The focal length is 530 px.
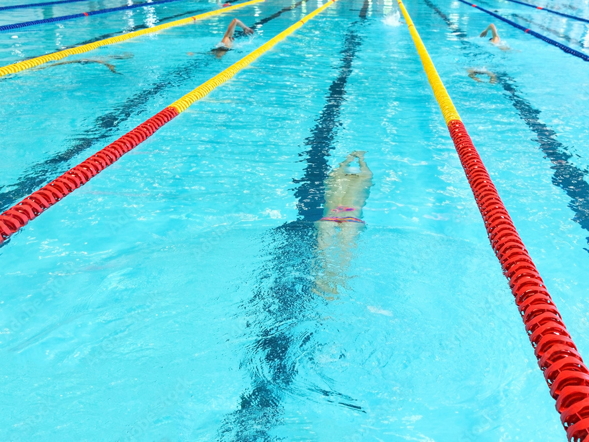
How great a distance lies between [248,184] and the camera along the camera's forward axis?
3.20 metres

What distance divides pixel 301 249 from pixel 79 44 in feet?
20.3

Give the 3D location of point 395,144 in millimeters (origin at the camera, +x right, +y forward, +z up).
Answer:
(747, 3884, 562)

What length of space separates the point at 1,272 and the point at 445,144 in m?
3.02

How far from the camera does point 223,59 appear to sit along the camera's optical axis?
6516 millimetres

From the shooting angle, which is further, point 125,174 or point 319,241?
point 125,174

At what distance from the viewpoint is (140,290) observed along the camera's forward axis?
87.0 inches

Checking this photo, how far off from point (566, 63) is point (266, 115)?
14.4 feet

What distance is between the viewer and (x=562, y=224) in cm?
283

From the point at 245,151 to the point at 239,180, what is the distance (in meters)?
0.48

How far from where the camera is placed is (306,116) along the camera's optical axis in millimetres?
4457

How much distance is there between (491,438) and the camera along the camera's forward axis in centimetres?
160

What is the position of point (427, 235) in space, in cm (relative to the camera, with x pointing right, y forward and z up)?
(68, 270, -7)

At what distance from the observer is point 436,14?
11154mm

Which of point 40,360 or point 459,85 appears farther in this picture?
point 459,85

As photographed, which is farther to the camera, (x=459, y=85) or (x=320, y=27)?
(x=320, y=27)

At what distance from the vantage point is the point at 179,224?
2763 millimetres

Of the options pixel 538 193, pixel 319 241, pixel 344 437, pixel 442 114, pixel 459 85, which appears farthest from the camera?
pixel 459 85

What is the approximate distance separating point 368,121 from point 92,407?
330cm

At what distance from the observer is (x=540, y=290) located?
2.02m

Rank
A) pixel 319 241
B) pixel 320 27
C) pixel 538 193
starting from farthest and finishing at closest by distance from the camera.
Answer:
pixel 320 27 > pixel 538 193 > pixel 319 241

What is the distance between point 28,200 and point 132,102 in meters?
2.25

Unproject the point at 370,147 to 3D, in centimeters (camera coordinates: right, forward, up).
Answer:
(55, 382, 53)
